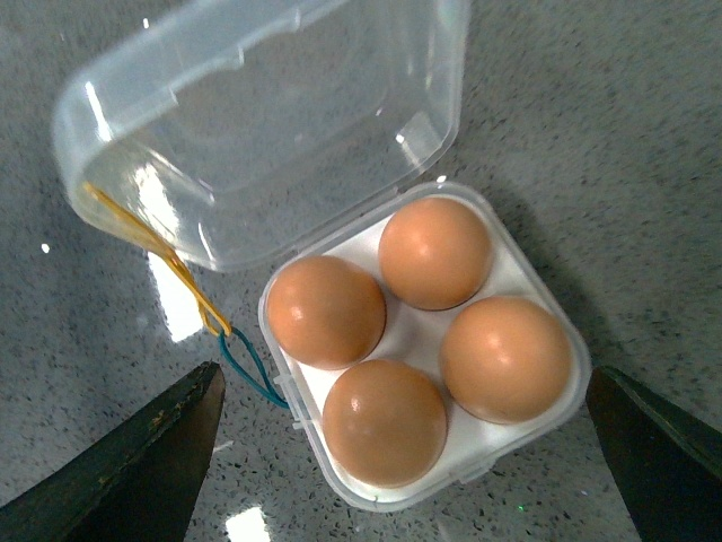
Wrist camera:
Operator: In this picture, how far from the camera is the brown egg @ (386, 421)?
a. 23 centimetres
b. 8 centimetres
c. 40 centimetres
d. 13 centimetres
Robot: d
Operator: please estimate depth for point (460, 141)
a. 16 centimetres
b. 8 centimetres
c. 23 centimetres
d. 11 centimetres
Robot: c
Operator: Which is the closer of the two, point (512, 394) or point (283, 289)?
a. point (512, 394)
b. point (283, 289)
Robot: a
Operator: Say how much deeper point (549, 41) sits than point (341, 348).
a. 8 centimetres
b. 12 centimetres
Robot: a
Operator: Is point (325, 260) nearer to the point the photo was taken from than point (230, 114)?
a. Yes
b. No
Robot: a
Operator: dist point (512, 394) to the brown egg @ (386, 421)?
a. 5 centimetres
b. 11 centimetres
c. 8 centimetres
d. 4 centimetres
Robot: d
